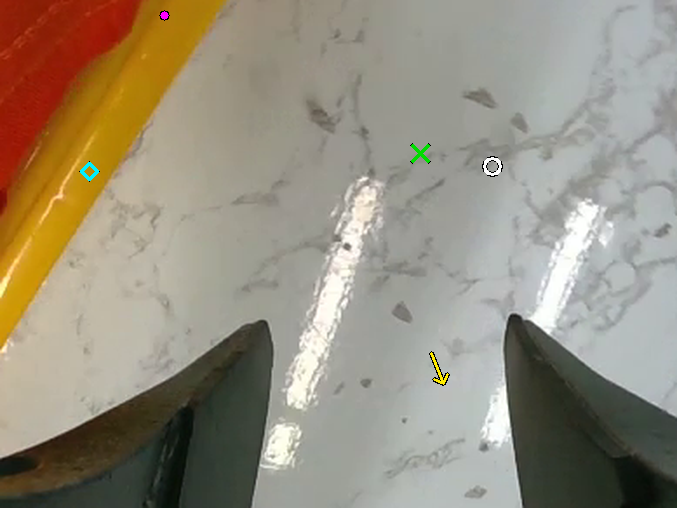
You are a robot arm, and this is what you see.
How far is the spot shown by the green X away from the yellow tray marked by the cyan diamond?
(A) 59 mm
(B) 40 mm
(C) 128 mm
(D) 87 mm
C
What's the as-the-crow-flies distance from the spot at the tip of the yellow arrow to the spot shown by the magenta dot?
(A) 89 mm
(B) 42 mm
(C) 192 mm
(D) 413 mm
C
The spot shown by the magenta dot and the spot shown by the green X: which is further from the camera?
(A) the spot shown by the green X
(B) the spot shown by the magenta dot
A
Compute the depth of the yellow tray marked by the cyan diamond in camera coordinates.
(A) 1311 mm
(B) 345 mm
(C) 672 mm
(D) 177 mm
D
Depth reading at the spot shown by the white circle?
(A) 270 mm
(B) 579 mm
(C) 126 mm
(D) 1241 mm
A
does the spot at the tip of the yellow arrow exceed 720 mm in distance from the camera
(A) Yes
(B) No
B
